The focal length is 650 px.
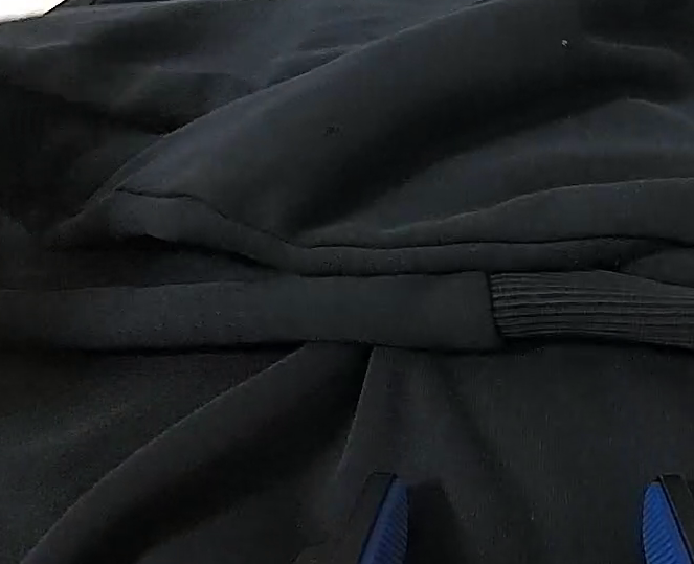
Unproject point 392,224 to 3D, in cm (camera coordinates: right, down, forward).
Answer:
(1.0, -1.3, 15.0)

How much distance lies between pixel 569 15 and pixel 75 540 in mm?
183

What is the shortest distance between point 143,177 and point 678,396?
0.155 metres

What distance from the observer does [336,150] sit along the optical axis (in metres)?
0.160

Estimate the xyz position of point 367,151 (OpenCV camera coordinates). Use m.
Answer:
(0.004, -0.033, 0.161)

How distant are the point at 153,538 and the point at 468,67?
0.447 feet

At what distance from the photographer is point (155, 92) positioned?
217 mm

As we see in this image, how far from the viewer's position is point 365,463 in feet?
0.407

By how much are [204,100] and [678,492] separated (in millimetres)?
189

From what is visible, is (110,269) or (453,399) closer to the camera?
(453,399)

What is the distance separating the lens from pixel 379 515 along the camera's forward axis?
9.8 centimetres

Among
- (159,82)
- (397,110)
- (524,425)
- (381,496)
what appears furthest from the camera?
(159,82)

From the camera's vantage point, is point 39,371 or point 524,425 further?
point 39,371

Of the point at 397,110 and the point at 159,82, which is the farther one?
the point at 159,82

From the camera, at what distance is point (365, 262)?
14.5 centimetres

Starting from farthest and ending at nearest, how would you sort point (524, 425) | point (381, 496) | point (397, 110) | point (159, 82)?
point (159, 82) > point (397, 110) > point (524, 425) > point (381, 496)

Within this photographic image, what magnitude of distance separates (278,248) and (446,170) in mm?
46

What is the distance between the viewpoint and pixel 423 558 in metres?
0.106

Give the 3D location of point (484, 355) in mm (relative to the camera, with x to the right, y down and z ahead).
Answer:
(30, 16, 138)

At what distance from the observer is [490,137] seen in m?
0.165

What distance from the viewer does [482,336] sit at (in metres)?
0.136

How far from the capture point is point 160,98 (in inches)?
8.49

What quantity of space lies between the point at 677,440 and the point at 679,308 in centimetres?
2.9
